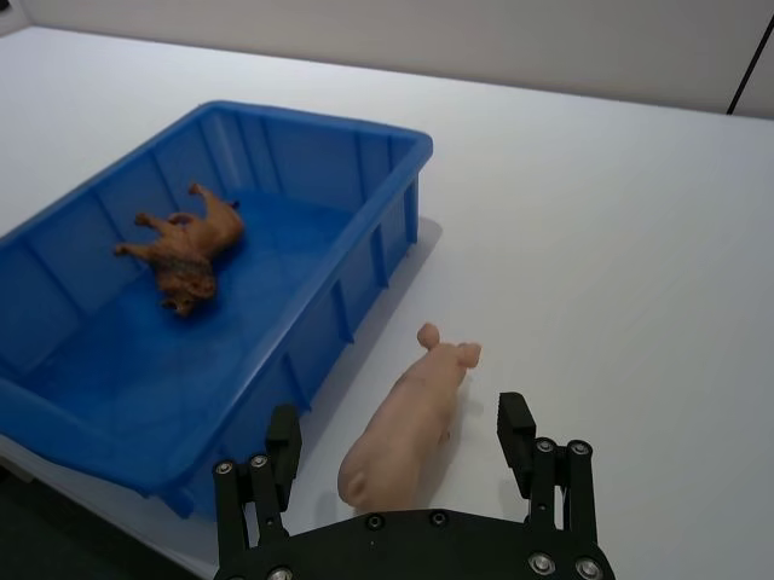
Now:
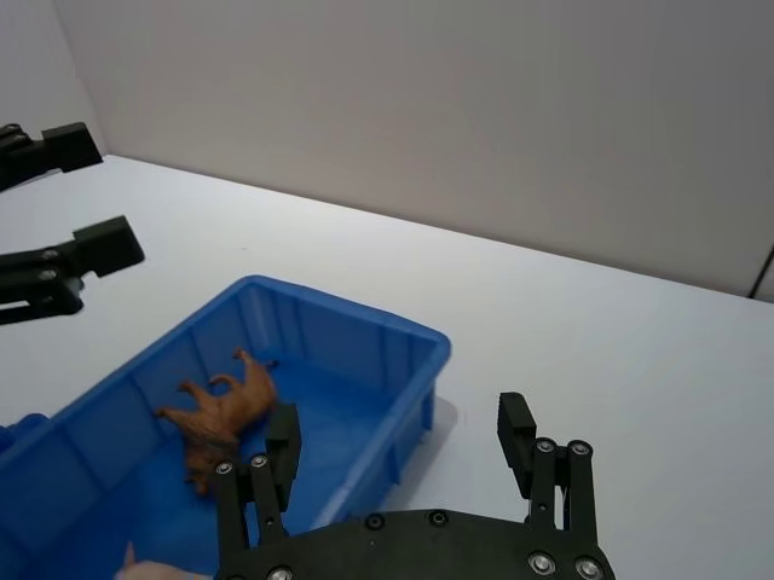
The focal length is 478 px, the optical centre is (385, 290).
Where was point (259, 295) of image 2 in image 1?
[224, 124]
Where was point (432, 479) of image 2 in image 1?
[419, 282]
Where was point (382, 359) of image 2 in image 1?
[361, 175]
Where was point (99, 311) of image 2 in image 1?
[50, 171]
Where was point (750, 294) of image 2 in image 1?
[728, 110]
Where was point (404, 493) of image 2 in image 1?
[392, 299]
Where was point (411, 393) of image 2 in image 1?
[395, 181]
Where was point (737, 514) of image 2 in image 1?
[712, 285]
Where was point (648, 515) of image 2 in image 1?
[631, 294]
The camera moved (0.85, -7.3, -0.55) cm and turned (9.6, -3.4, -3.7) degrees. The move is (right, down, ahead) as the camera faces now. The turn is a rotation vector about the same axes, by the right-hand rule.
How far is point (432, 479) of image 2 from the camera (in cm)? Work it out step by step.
Same point in image 1: (419, 282)
Lens distortion: small
With the camera's turn undone = (419, 282) rotated by (-9.6, 3.4, 3.7) degrees = (446, 366)
Disparity in y = 366 - 479 = -113 px
Pixels from centre = 366 - 290 = 76 px
Depth = (focal length · move down - pixels from centre · move ahead) / disparity = (478 · (-7.3) - 76 · (-0.55)) / (-113) = (-3489.4 - (-41.8)) / (-113) = -3447.6 / (-113) = 30.5 cm
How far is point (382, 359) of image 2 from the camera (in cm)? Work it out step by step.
Same point in image 1: (361, 175)
Lens distortion: small
With the camera's turn undone = (361, 175) rotated by (-9.6, 3.4, 3.7) degrees = (394, 257)
Disparity in y = 257 - 359 = -102 px
Pixels from centre = 257 - 290 = -33 px
Depth = (focal length · move down - pixels from centre · move ahead) / disparity = (478 · (-7.3) - (-33) · (-0.55)) / (-102) = (-3489.4 - 18.15) / (-102) = -3507.55 / (-102) = 34.4 cm
